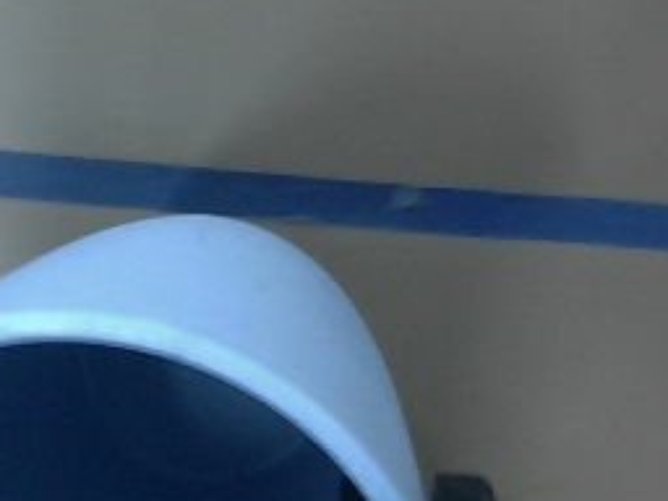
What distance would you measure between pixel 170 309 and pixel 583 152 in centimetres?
13.2

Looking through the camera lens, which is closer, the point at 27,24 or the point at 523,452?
the point at 27,24

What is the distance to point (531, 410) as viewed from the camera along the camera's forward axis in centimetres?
26.3

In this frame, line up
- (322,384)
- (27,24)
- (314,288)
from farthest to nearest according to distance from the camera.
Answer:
1. (27,24)
2. (314,288)
3. (322,384)

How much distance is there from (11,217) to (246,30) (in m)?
0.063

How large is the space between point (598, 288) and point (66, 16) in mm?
124

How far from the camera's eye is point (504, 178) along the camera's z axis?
9.88 inches

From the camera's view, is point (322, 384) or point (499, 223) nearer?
point (322, 384)

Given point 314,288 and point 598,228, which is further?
point 598,228

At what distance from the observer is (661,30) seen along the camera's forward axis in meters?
0.244

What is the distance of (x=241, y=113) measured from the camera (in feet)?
0.810

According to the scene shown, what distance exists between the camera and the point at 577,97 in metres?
0.247

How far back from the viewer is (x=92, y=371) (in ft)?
0.752

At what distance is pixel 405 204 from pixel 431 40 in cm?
3.5

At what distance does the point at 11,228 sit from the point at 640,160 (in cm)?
13.1

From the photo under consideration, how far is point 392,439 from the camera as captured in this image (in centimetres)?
16.0

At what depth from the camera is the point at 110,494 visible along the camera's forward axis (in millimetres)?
219

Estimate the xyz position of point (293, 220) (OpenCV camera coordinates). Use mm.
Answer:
(-8, -6, 252)

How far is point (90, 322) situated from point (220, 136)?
121 mm

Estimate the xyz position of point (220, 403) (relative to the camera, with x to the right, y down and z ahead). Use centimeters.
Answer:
(-2.2, 2.9, 23.3)

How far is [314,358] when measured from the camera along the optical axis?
15.2 cm

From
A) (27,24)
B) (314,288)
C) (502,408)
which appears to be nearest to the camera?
(314,288)

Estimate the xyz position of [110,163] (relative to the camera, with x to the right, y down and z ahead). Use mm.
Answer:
(-46, -18, 249)
